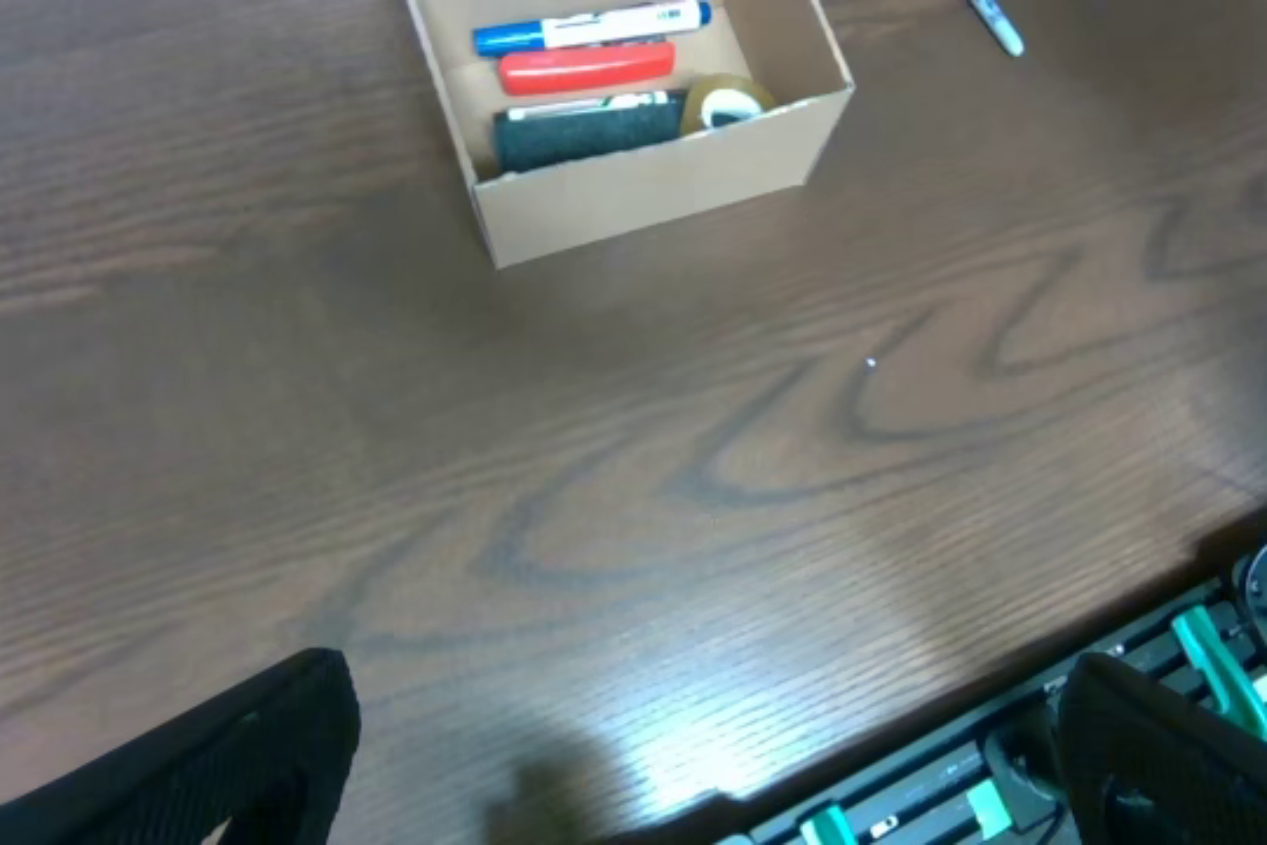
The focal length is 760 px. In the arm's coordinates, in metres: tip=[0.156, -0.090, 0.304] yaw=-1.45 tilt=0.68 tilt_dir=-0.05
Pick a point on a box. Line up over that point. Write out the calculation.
Box: at (571, 203)
Spot straight below the gripper: (613, 614)
Error right in the picture ≈ -0.029 m
Error up in the picture ≈ 0.199 m
Picture right, in the arm's axes = (cos(yaw), sin(yaw)) = (cos(-1.45), sin(-1.45)) = (0.121, -0.993)
Picture up, in the arm's axes = (-sin(yaw), cos(yaw)) = (0.993, 0.121)
Move = error right × picture right + error up × picture up = -0.029 × (0.121, -0.993) + 0.199 × (0.993, 0.121) = (0.194, 0.053) m
Target = tip + move = (0.156, -0.090) + (0.194, 0.053) = (0.350, -0.037) m
Distance to move = √(0.194² + 0.053²) = 0.201 m
Already lined up (within 0.02 m)? 0.201 ≥ 0.02, so no
